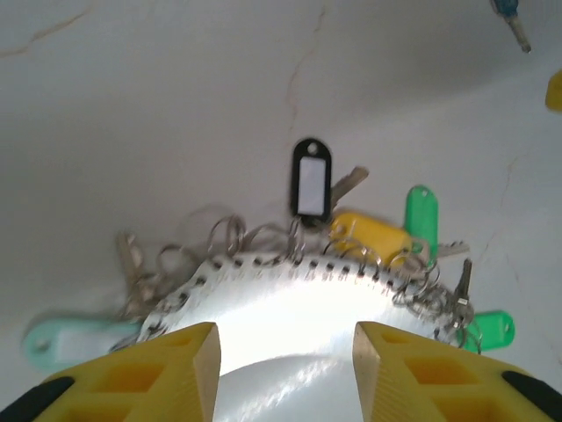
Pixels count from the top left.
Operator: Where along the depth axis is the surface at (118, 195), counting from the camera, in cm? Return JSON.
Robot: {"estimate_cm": 15.4}
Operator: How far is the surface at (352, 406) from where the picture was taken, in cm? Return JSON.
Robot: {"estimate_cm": 18.3}
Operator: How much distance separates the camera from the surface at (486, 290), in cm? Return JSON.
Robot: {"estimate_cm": 22.4}
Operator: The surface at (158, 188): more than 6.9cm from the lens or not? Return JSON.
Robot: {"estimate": true}
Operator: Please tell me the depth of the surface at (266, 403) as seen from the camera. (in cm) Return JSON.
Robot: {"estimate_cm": 16.8}
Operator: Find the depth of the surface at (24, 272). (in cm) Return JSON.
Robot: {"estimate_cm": 14.0}
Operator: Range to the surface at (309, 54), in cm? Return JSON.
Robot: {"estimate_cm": 19.3}
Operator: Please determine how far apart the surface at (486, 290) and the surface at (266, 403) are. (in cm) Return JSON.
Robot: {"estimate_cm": 15.8}
